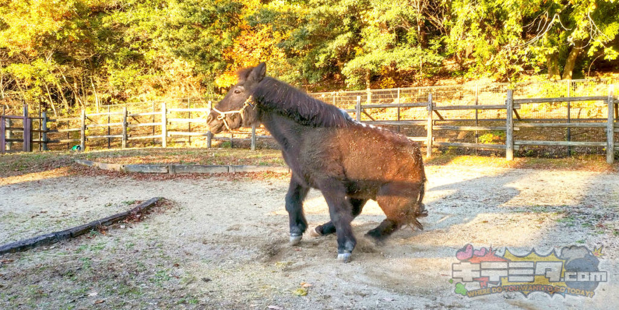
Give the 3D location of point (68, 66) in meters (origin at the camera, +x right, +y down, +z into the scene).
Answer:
(-17.26, -6.33, 29.45)

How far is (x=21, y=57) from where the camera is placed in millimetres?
27797

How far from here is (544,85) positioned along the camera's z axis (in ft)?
51.0

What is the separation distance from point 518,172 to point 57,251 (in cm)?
1049

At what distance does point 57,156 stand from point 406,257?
16217 mm

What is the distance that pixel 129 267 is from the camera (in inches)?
161

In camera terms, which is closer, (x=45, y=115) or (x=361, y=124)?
(x=361, y=124)

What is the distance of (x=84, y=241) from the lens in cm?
504

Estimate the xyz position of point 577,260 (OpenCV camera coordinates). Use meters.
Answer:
(2.56, 1.01, 3.93)

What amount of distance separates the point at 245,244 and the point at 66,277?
1846mm

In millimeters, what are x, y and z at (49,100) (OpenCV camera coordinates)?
(-19647, -4085, 31109)

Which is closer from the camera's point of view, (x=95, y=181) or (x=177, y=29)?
(x=95, y=181)

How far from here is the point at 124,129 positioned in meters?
22.0

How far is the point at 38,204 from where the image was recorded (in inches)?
292

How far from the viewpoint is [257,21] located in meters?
25.8

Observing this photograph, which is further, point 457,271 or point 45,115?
point 45,115

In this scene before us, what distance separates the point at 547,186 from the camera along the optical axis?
336 inches

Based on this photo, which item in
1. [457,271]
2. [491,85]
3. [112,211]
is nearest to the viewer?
[457,271]

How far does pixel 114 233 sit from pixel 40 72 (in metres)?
27.1

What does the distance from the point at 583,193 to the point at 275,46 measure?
21.6 meters

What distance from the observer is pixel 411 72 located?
88.5ft

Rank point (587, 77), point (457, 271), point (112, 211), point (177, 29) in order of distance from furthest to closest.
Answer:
point (177, 29)
point (587, 77)
point (112, 211)
point (457, 271)

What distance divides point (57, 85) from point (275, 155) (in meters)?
22.8
